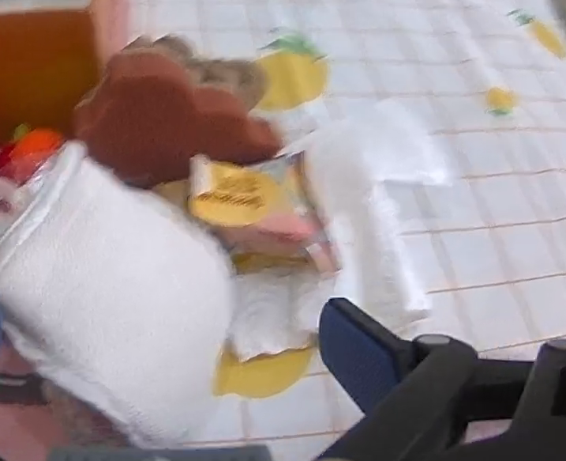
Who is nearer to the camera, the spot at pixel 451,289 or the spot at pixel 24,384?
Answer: spot at pixel 24,384
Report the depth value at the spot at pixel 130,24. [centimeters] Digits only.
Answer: 53.1
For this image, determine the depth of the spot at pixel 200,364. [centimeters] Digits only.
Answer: 29.9
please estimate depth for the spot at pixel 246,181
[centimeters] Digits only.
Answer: 35.7
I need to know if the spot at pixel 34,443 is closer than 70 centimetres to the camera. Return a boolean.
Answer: true
